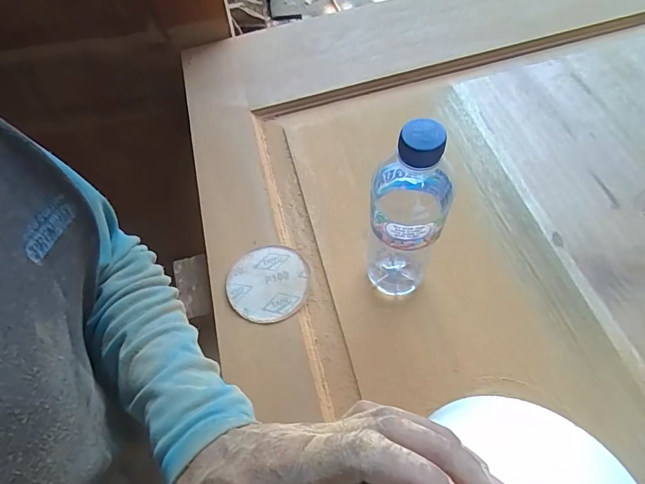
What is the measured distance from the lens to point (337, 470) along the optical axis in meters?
0.18

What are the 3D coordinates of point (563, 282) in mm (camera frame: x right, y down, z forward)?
(269, 45, 458)

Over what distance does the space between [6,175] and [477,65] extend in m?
0.66

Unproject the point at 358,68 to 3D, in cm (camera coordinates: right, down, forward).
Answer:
(5.6, -27.6, 64.4)

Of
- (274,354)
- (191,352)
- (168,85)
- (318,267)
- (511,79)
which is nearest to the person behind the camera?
(191,352)

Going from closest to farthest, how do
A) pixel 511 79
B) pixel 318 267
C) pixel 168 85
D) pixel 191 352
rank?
1. pixel 191 352
2. pixel 318 267
3. pixel 511 79
4. pixel 168 85

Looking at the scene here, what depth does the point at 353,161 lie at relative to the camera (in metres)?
0.56

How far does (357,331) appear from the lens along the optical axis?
448mm

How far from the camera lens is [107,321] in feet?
1.05

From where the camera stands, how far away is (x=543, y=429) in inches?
11.46

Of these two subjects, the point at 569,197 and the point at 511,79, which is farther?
the point at 511,79

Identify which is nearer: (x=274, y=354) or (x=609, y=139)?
(x=274, y=354)

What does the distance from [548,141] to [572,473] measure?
1.426ft

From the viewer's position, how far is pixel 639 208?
1.648 feet

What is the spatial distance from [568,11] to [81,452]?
942mm

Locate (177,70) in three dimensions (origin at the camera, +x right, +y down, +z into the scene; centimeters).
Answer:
(-26.9, -31.7, 74.4)

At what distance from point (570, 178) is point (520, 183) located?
0.209 ft

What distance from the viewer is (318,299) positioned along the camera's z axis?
47.1cm

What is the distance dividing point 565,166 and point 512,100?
4.89 inches

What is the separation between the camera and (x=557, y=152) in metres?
0.55

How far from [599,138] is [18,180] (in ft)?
2.14

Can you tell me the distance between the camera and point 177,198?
88.4cm

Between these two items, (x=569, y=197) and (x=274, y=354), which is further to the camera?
(x=569, y=197)
